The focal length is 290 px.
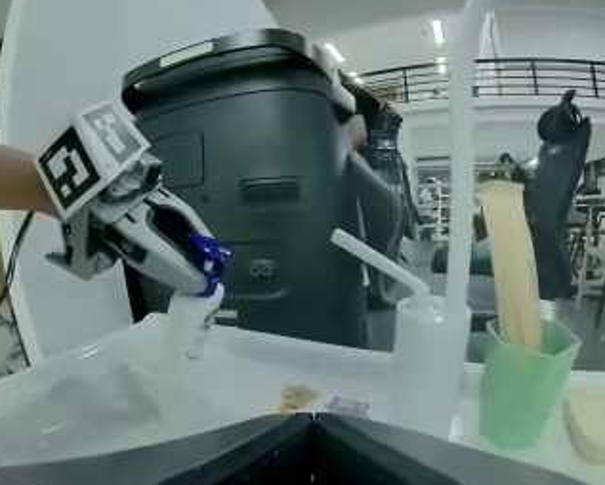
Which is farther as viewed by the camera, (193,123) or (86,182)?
(193,123)

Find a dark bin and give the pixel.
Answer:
(256,174)

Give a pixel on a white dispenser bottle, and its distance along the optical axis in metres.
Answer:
(422, 346), 0.188 metres

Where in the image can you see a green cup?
(525, 382)

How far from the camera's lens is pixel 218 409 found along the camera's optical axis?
262 mm

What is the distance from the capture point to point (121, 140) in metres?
0.230

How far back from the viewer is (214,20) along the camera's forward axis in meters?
2.075

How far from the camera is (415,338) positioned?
19.1 cm

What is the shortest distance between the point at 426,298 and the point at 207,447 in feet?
0.576

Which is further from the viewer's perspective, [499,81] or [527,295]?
[499,81]

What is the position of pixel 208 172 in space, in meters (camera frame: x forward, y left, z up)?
(0.608, 0.201, 0.152)

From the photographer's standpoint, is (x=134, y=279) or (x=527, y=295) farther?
(x=134, y=279)

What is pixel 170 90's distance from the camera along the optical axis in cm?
61.7

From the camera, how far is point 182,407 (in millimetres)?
271

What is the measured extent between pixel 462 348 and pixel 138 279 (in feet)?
2.505

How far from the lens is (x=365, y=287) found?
2.398ft

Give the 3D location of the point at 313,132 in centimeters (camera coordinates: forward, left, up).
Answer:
(59.0, -2.3, 23.0)

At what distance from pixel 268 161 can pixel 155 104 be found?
0.338 meters

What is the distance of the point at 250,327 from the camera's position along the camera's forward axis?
24.46 inches
